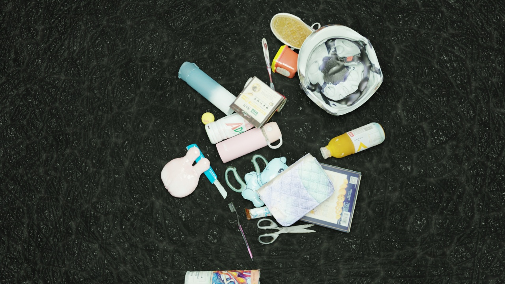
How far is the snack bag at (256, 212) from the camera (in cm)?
109.2
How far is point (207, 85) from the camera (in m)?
1.12
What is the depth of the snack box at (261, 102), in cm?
108.3
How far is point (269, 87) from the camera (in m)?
1.12
